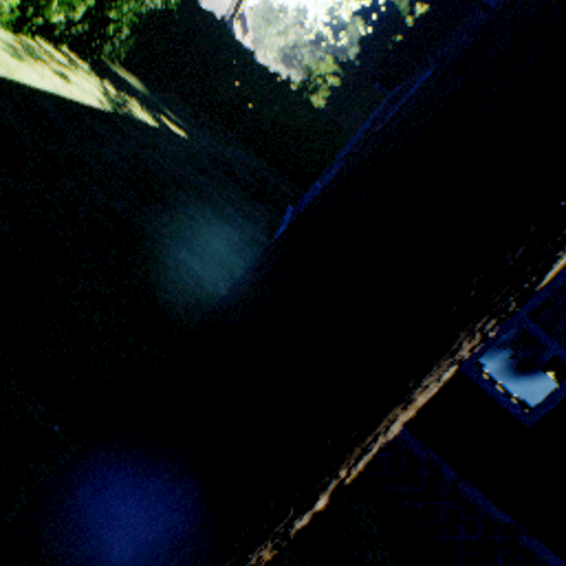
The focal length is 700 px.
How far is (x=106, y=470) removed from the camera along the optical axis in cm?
241

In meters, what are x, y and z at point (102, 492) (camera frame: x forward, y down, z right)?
(2.40, 0.76, -0.66)

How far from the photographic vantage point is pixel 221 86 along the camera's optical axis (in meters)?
25.0

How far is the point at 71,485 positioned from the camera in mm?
2496

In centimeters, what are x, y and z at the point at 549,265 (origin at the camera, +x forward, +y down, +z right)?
(229, -3, 77)

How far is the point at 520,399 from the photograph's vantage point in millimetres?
18432

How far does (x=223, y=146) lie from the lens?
65.1 ft

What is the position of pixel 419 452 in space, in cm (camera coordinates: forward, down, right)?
(807, 195, 148)

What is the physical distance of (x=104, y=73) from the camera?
1537 centimetres

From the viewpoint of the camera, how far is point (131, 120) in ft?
42.8

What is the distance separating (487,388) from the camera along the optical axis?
26.2ft

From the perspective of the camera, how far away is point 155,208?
9686mm
